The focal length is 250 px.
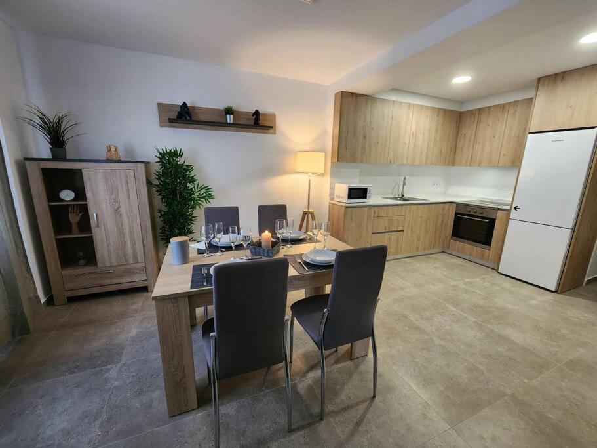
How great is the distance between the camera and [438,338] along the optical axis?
2.17 m

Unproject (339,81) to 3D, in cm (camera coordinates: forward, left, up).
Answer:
(342, -57, 198)

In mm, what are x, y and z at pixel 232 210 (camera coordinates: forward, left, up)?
(2494, 671, 133)

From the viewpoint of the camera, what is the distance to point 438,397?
5.27 ft

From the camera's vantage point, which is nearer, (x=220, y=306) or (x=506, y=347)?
(x=220, y=306)

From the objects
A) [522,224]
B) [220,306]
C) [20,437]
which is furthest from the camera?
[522,224]

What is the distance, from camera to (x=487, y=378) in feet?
5.78

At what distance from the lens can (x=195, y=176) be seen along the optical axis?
3.20 meters

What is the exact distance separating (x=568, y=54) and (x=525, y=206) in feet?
5.31

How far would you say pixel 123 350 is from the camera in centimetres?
194

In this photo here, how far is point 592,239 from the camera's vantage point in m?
3.05

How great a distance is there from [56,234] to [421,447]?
3.52 meters

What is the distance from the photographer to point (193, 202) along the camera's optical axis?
9.71 ft

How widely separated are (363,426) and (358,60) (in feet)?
11.0

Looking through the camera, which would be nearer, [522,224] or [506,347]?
[506,347]

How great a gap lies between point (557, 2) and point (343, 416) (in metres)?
2.85

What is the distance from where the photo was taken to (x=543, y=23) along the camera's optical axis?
5.73ft

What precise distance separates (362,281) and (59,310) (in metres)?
2.99

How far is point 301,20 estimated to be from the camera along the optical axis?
207 cm

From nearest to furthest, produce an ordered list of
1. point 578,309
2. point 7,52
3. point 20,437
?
point 20,437 → point 7,52 → point 578,309

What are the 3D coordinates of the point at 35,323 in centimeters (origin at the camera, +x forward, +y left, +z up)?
(221, 237, -90)

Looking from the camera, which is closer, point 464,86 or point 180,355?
point 180,355

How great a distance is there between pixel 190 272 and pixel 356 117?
3.14m
